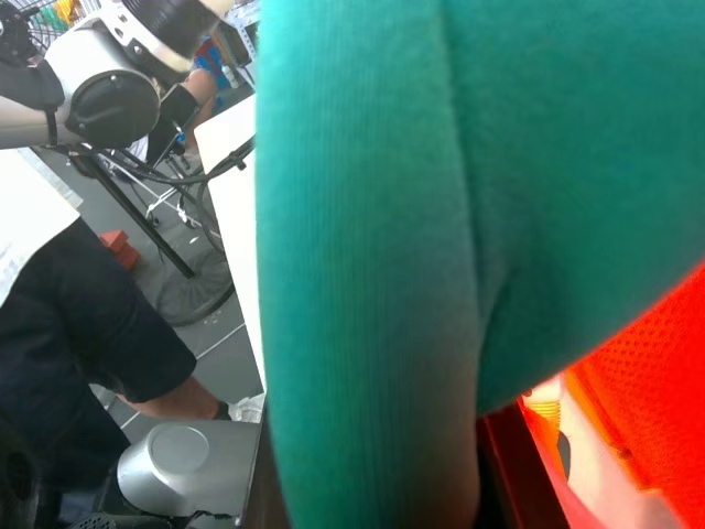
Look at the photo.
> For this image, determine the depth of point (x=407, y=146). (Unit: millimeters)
55 mm
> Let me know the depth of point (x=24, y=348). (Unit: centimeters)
57.6 cm
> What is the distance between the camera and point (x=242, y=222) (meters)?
0.438 m
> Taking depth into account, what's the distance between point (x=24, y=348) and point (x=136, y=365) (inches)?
8.6 in
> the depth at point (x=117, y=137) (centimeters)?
33.9 cm
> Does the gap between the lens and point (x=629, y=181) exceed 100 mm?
no
